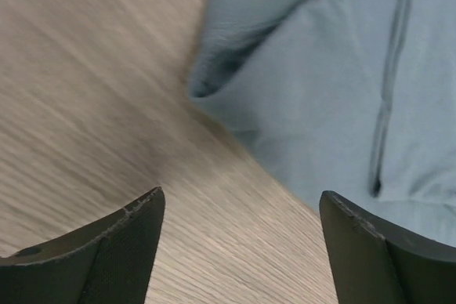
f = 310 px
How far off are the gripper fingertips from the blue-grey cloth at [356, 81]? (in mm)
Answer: That's about 111 millimeters.
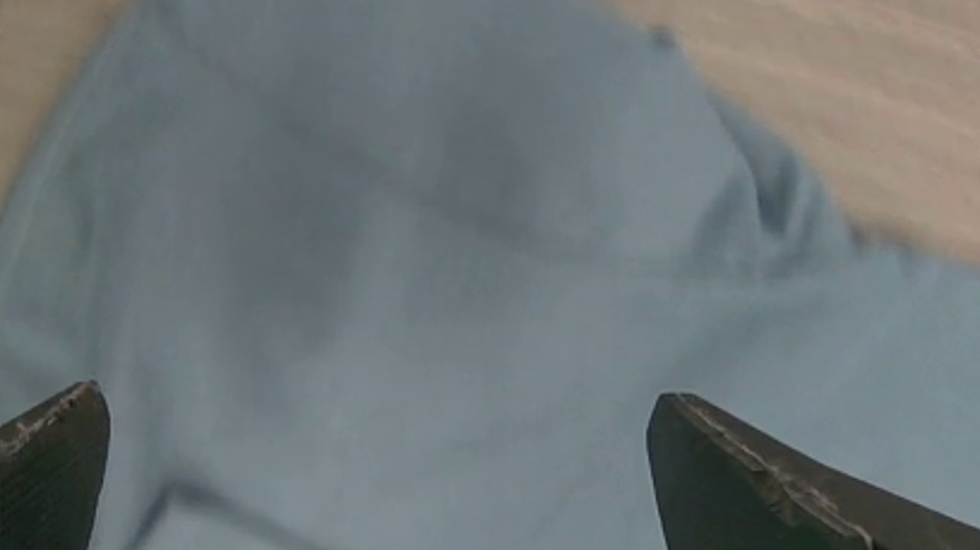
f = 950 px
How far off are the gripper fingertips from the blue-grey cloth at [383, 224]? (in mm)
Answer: That's about 103 millimeters.
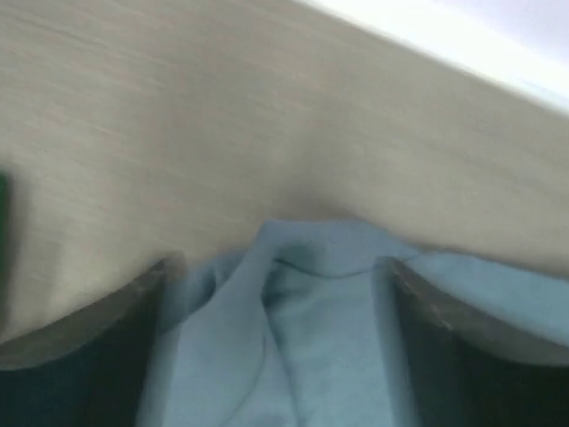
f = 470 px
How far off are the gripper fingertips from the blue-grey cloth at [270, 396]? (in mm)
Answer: That's about 122 millimeters.
